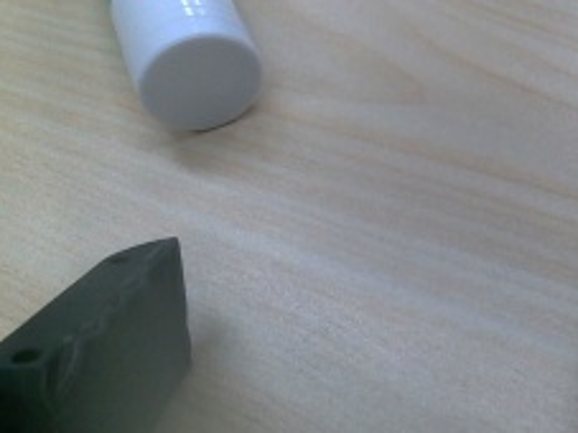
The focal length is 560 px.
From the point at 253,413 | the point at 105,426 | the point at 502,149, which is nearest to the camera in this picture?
the point at 105,426

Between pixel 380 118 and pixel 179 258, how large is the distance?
0.061m

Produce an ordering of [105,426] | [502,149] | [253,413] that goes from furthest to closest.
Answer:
1. [502,149]
2. [253,413]
3. [105,426]

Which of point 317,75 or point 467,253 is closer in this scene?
point 467,253

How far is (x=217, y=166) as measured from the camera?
126mm

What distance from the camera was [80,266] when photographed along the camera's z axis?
4.67 inches

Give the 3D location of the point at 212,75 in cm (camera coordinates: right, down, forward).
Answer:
(-1.5, -2.9, 11.9)

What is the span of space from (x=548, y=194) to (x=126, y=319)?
87 mm

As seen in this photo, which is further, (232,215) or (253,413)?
(232,215)

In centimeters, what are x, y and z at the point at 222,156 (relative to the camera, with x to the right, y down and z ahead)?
(-1.4, -1.3, 12.7)

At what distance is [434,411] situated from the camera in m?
0.094

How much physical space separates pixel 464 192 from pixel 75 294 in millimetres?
77

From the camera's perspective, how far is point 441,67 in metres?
0.133

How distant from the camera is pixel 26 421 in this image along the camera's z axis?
60 millimetres

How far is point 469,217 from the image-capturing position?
0.367ft

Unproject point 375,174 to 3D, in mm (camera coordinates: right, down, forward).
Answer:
(19, -9, 120)

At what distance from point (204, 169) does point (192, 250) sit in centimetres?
2.0

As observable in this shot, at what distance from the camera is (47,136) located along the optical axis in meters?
0.137

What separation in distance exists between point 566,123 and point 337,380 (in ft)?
0.256

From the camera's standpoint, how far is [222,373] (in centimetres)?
10.3

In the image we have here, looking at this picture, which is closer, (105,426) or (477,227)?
(105,426)

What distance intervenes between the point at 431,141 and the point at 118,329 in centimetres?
8.0

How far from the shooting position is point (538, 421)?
0.296ft
